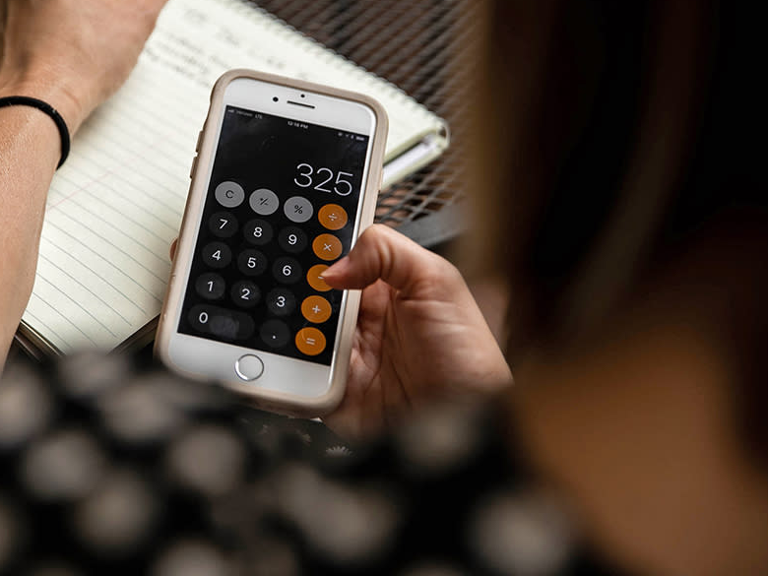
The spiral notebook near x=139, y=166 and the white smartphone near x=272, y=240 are 3.2 inches apart.
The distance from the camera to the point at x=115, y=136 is 27.0 inches.
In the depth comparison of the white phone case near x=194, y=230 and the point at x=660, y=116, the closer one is the point at x=660, y=116.
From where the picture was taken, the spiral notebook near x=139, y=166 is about 26.5 inches away.
